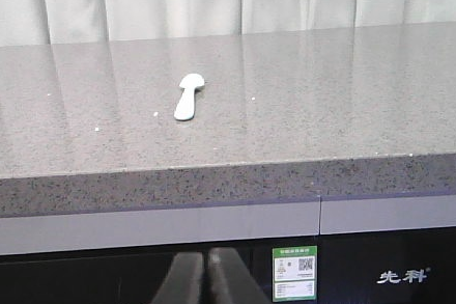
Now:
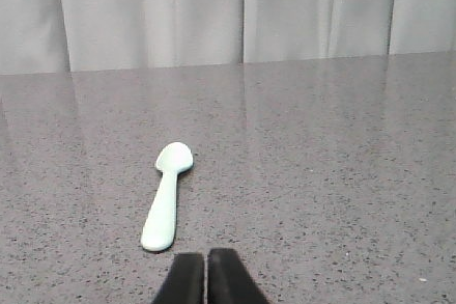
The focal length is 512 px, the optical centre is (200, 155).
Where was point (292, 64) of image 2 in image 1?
[279, 35]
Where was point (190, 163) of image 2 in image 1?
[202, 84]
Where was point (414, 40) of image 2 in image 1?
[374, 16]
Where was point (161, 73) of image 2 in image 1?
[178, 41]
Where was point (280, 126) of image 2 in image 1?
[264, 68]
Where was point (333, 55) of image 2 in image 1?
[311, 27]
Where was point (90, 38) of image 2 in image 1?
[124, 16]
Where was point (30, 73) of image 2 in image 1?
[78, 43]
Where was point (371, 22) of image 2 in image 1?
[340, 2]
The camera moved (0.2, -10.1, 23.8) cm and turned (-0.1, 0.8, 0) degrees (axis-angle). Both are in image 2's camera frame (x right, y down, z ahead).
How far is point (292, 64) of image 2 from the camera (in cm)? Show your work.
In image 1: (279, 35)
Lens distortion: small
Corrected for the turn = (279, 35) rotated by (0.1, -0.8, 0) degrees = (272, 34)
Shift in y = 34 - 64 = -30 px
Pixels from centre = 34 - 155 = -121 px
Depth = (focal length * move down - pixels from centre * move ahead) / shift = (512 * (-10.1) - (-121) * 23.8) / (-30) = (-5171.2 - (-2879.8)) / (-30) = -2291.4 / (-30) = 76.4 cm
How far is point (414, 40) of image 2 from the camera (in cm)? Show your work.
In image 1: (374, 16)
Lens distortion: small
Corrected for the turn = (374, 16) rotated by (0.1, -0.8, 0) degrees = (366, 16)
Shift in x = 366 - 414 = -48 px
Pixels from centre = 366 - 200 = 166 px
Depth = (focal length * move right - pixels from centre * move ahead) / shift = (512 * 0.2 - 166 * 23.8) / (-48) = (102.4 - 3950.8) / (-48) = -3848.4 / (-48) = 80.2 cm
